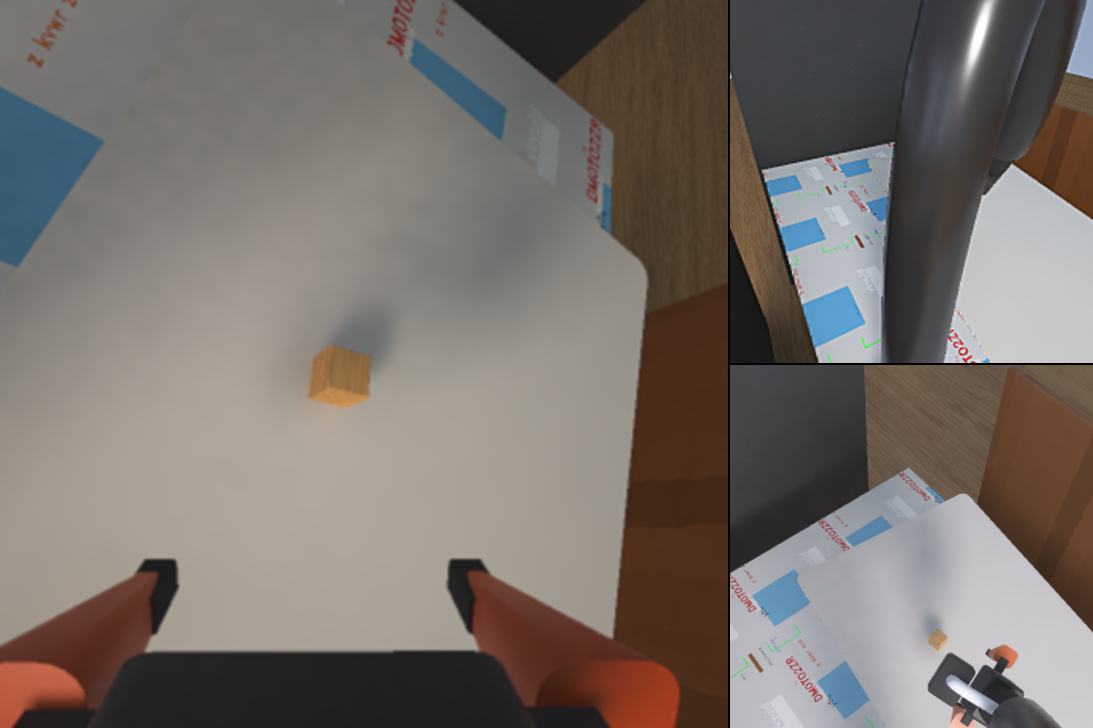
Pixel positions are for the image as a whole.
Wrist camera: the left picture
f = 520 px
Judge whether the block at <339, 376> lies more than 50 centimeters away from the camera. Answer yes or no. no
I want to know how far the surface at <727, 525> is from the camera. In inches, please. 22.2 inches
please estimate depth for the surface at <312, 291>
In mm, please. 287 millimeters
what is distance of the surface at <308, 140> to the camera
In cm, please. 31.7 centimeters
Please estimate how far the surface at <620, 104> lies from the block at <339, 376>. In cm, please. 220.4 centimeters
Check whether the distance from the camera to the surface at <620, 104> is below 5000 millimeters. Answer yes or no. yes
